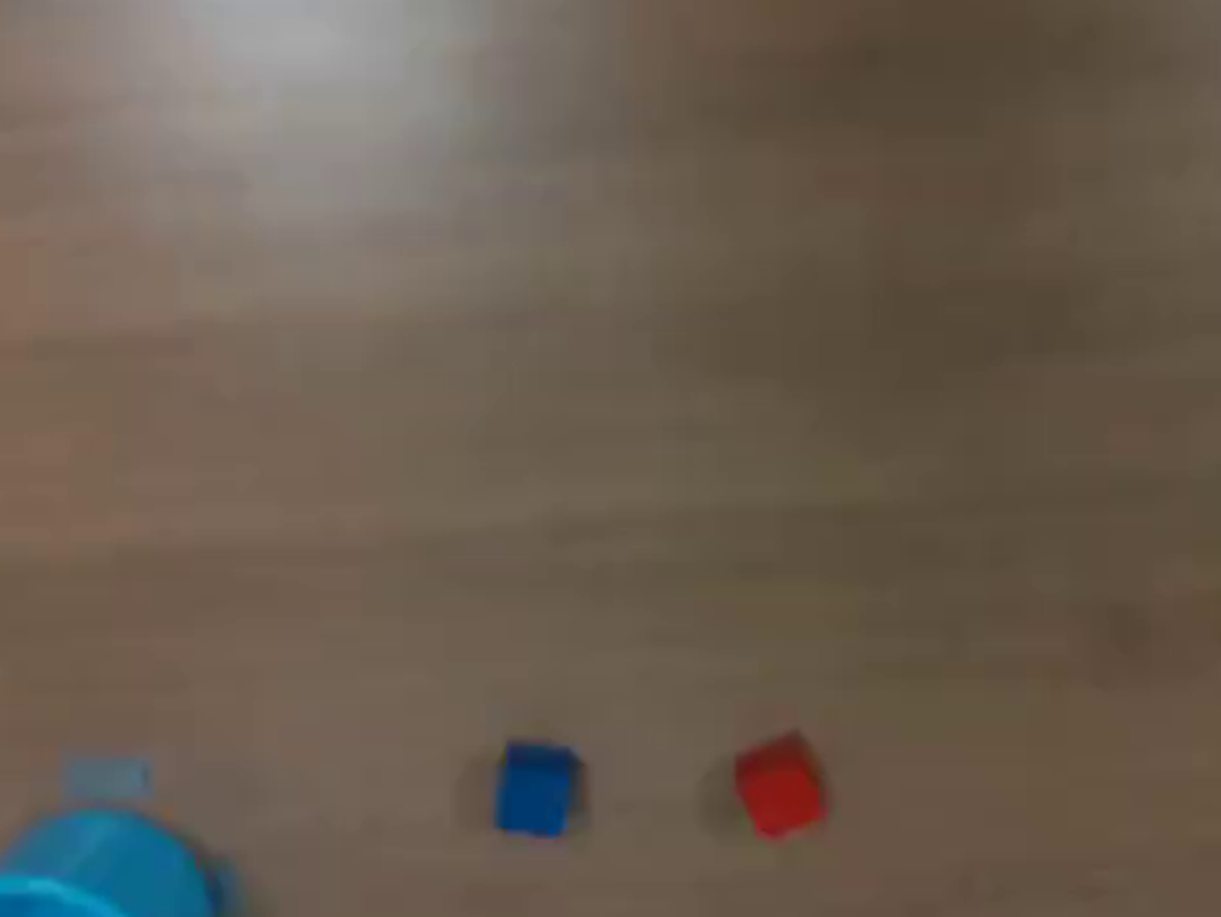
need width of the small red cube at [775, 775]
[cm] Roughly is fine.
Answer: 3 cm
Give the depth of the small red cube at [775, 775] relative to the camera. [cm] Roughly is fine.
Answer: 57 cm
